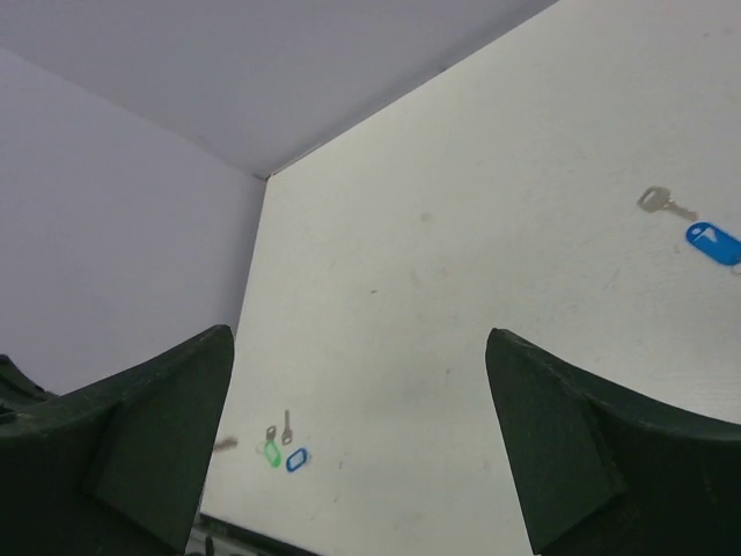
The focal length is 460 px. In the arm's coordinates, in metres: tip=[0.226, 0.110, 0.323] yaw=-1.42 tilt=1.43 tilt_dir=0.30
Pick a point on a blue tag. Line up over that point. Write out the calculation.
Blue tag: at (706, 236)
Where the gripper would land: (667, 439)
Gap right in the picture: about 0.073 m
Gap up in the picture: about 0.153 m
Picture right, in the arm's axes = (cos(yaw), sin(yaw)) = (cos(-1.42), sin(-1.42)) = (0.150, -0.989)
Picture up, in the arm's axes = (-sin(yaw), cos(yaw)) = (0.989, 0.150)
Move = gap right * picture right + gap up * picture up = 0.073 * (0.150, -0.989) + 0.153 * (0.989, 0.150) = (0.162, -0.049) m
Target = tip + move = (0.226, 0.110) + (0.162, -0.049) = (0.388, 0.061) m
Length of the move = sqrt(0.162^2 + (-0.049)^2) = 0.169 m
Already lined up (within 0.02 m)? 0.169 >= 0.02, so no
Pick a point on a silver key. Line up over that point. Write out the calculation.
Silver key: at (657, 197)
Where the gripper would land: (667, 439)
Gap right in the picture: about 0.050 m, ignoring height (the point only appears left of the landing spot because of the viewpoint)
Gap up in the picture: about 0.207 m
Picture right, in the arm's axes = (cos(yaw), sin(yaw)) = (cos(-1.42), sin(-1.42)) = (0.150, -0.989)
Picture up, in the arm's axes = (-sin(yaw), cos(yaw)) = (0.989, 0.150)
Move = gap right * picture right + gap up * picture up = 0.050 * (0.150, -0.989) + 0.207 * (0.989, 0.150) = (0.212, -0.018) m
Target = tip + move = (0.226, 0.110) + (0.212, -0.018) = (0.438, 0.092) m
Length of the move = sqrt(0.212^2 + (-0.018)^2) = 0.213 m
Already lined up (within 0.02 m)? 0.213 >= 0.02, so no
